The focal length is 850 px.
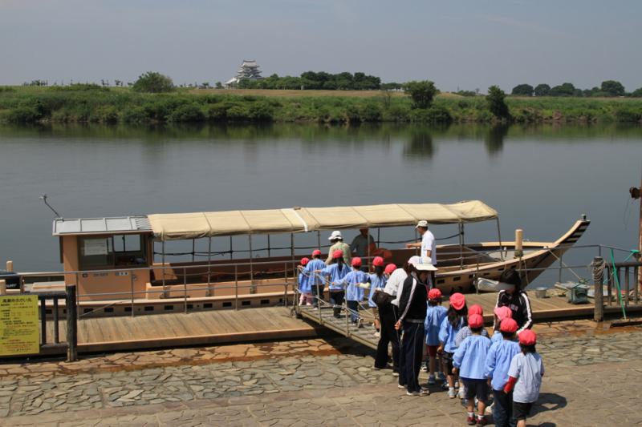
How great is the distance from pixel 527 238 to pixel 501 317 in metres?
24.8

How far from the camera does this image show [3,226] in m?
35.2

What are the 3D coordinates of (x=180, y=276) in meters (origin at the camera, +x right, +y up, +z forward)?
(-2.93, -1.33, 17.84)

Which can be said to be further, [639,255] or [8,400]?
[639,255]

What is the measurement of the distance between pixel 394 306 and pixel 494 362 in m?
2.25

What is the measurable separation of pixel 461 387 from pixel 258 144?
62.0 meters

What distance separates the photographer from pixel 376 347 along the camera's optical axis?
490 inches

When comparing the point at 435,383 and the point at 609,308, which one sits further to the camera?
the point at 609,308

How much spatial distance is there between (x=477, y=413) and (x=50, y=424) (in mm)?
5148

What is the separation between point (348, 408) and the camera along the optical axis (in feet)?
35.1

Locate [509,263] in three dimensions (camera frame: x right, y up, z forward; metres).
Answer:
(4.24, -1.12, 19.11)

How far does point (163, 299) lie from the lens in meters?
16.7

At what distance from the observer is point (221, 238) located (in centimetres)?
3044

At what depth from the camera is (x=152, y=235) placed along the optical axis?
674 inches

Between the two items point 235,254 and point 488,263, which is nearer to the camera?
point 488,263

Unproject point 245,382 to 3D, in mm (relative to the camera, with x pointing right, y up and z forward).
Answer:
(-1101, -2458, 12367)

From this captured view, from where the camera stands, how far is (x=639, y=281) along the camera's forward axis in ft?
57.9

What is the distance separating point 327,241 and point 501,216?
36.4ft

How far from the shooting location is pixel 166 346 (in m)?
14.1

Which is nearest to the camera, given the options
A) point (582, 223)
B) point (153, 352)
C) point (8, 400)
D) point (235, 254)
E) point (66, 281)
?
point (8, 400)

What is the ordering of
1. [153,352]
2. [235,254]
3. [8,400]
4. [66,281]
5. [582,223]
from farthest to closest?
1. [235,254]
2. [582,223]
3. [66,281]
4. [153,352]
5. [8,400]

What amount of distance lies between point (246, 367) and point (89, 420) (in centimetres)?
321

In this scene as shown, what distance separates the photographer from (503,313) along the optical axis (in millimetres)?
10102
